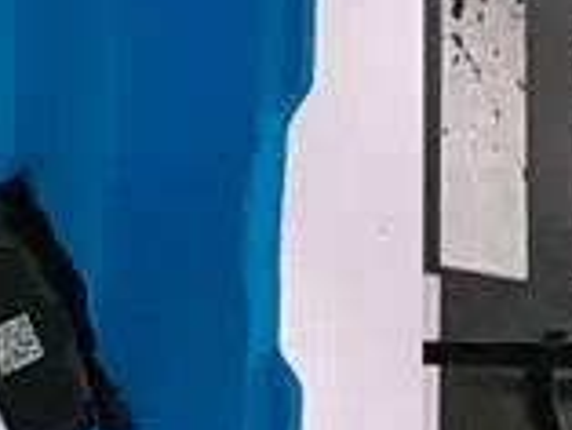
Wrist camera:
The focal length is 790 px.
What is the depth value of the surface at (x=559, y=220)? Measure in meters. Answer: 2.30
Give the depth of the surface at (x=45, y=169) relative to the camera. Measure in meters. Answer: 0.26
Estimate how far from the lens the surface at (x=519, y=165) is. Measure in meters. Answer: 2.15
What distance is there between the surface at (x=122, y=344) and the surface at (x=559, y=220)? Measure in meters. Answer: 2.18
